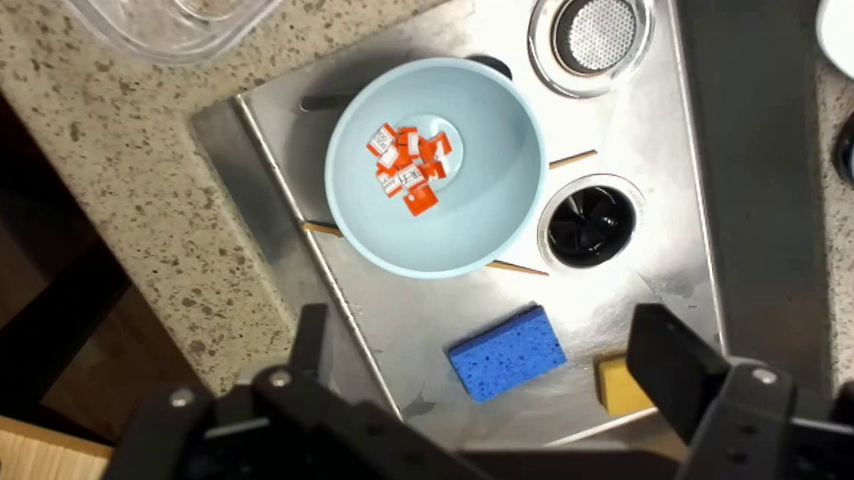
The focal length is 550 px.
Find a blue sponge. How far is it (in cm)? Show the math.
Location: (507, 352)
Endpoints: (459, 379), (554, 331)
Apparent span = √((554 − 459)² + (379 − 331)²) = 106 px
True span ≈ 11.6 cm
Distance = focal length × true span / apparent span = 550 × 11.6 / 106 = 60.2 cm
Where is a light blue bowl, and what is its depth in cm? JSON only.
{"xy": [490, 173], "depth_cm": 50.1}
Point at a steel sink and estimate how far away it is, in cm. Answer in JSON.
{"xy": [414, 410], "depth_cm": 65.0}
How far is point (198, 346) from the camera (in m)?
0.415
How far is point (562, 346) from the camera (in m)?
0.629
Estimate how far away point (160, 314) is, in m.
0.402
